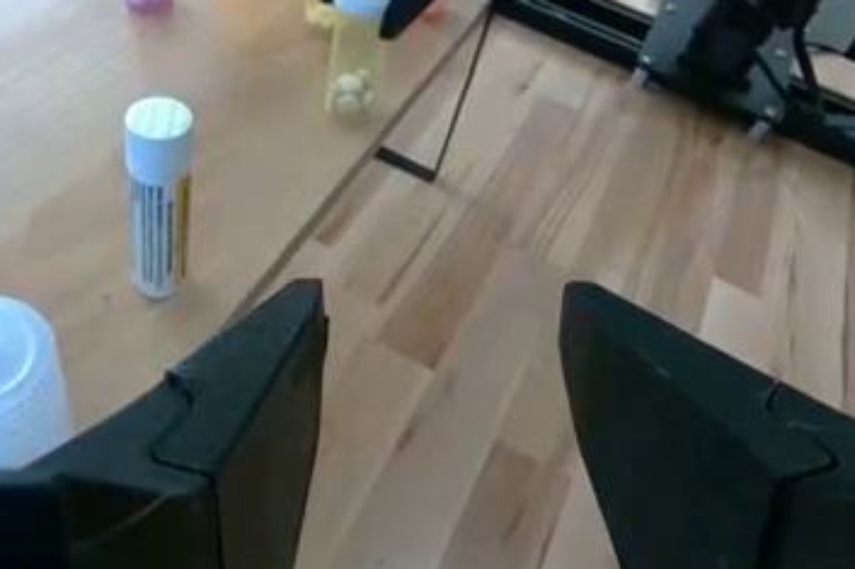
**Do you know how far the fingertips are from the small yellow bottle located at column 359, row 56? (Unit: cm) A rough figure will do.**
~27 centimeters

